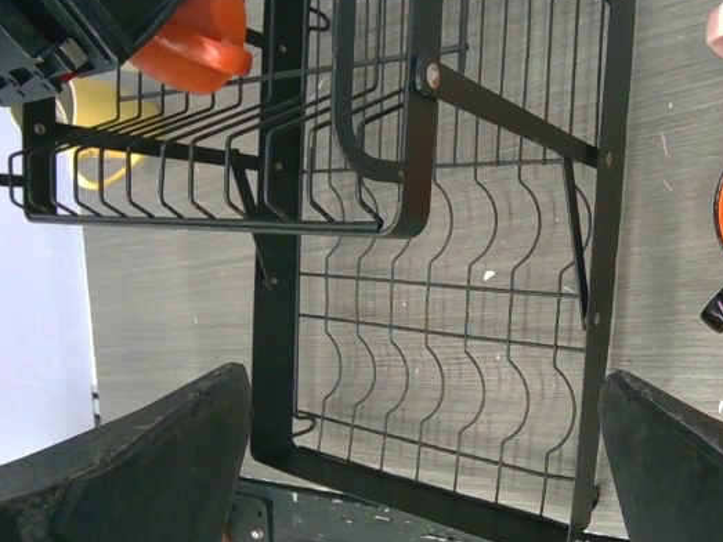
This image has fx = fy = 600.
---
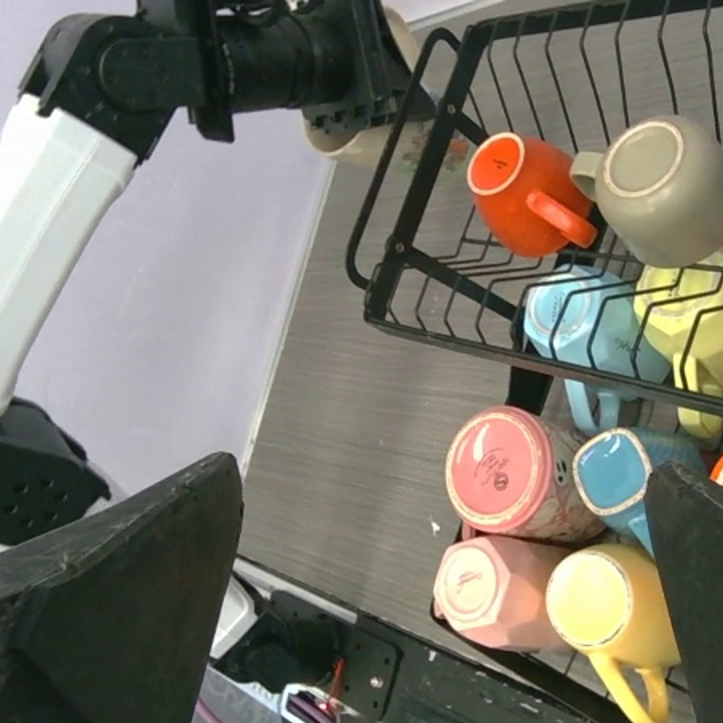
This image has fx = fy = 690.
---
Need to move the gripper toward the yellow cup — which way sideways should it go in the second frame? right
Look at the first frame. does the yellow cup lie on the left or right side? left
